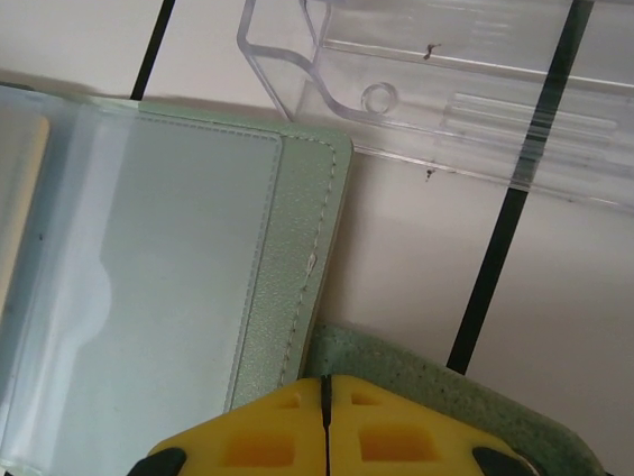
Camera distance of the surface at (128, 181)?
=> 10.8 cm.
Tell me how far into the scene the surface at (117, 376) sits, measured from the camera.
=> 10.4 cm.
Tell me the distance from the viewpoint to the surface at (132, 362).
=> 10.3 cm.
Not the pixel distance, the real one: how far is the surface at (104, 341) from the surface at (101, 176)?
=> 4.1 cm.
